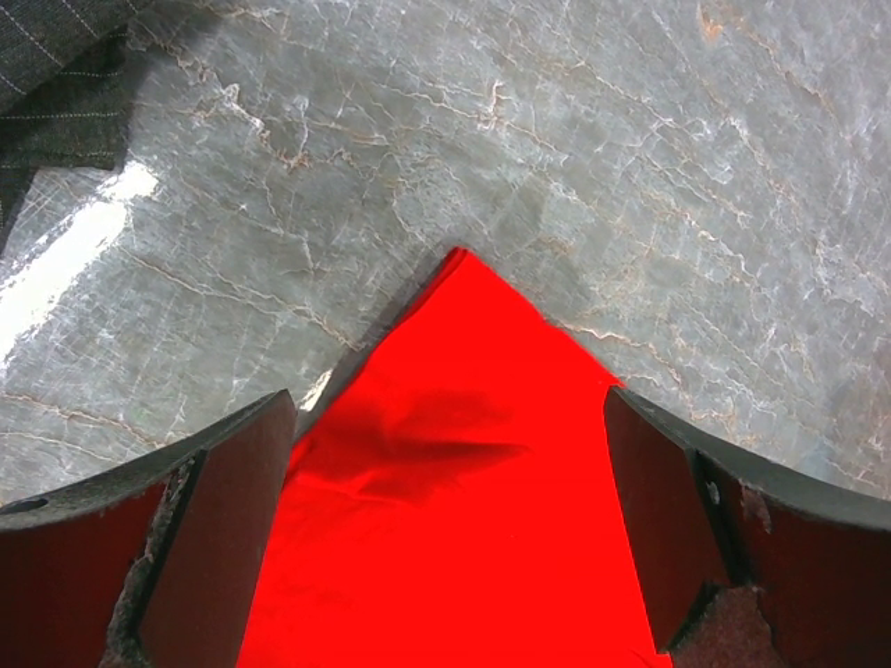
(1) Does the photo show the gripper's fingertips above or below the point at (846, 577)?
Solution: above
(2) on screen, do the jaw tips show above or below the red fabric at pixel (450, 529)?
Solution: above
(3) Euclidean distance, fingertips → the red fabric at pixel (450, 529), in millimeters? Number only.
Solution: 144
